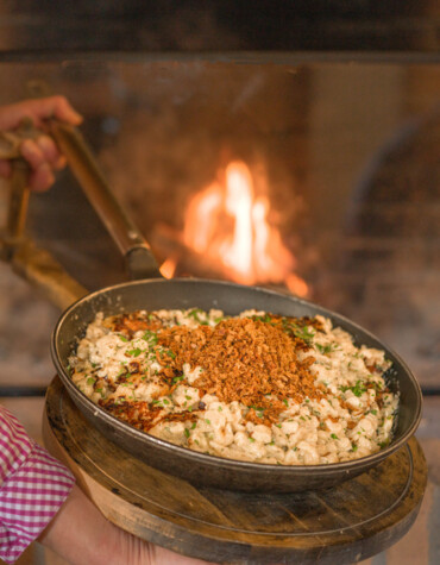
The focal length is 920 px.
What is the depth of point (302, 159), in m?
1.07
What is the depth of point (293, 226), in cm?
110.7
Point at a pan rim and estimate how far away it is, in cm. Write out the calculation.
Pixel: (219, 459)
Edge pixels: (51, 349), (415, 427)
Span in pixels = √((415 - 51)² + (427 - 349)²) = 372 px
Physical span ≈ 23.8 cm
Distance = focal length × physical span / span in pixels = 920 × 23.8 / 372 = 58.9 cm
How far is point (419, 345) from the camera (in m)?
1.13
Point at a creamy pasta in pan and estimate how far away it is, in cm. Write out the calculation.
Pixel: (239, 384)
Edge pixels: (70, 358), (396, 408)
Span in pixels = √((396 - 70)² + (408 - 358)²) = 330 px
Physical span ≈ 24.2 cm
Distance = focal length × physical span / span in pixels = 920 × 24.2 / 330 = 67.5 cm
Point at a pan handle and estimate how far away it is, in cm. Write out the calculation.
Pixel: (105, 202)
Edge pixels: (55, 120), (151, 277)
Span in pixels = √((151 - 55)² + (277 - 120)²) = 184 px
Physical span ≈ 17.5 cm
Distance = focal length × physical span / span in pixels = 920 × 17.5 / 184 = 87.5 cm
